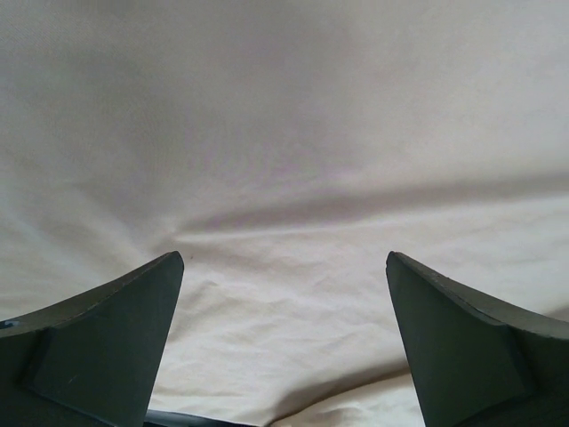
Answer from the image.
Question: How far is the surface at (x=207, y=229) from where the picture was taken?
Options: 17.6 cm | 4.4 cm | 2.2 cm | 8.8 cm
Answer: 17.6 cm

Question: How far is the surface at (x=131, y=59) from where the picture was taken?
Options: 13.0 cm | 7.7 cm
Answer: 13.0 cm

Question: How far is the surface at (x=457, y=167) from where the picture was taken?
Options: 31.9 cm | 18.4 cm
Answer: 18.4 cm

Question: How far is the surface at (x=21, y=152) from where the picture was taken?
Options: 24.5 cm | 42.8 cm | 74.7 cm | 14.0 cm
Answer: 14.0 cm

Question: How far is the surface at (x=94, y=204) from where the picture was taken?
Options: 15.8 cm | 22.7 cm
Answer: 15.8 cm

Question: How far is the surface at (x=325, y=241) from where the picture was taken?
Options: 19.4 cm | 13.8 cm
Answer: 19.4 cm

